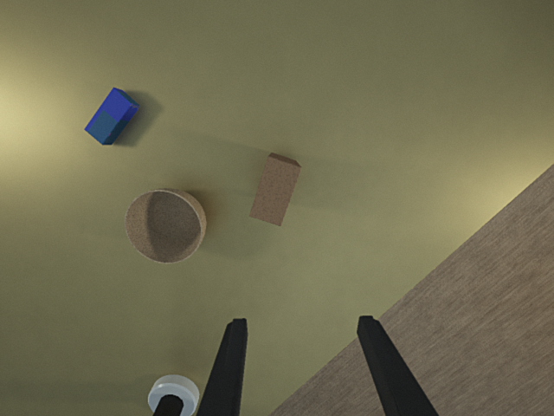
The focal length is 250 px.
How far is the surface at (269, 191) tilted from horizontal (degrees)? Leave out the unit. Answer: 0
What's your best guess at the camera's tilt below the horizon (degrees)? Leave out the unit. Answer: 75
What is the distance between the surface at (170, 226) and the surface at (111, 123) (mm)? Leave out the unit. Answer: 162
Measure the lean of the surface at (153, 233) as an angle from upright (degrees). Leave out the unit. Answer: 22
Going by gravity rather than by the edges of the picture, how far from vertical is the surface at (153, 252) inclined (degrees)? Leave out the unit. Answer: 6
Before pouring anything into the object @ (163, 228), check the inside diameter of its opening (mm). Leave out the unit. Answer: 101
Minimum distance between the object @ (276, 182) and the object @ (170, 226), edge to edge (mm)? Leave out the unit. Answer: 75
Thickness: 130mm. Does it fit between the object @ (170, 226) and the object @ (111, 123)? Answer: No
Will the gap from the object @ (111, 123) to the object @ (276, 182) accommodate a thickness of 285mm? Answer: No
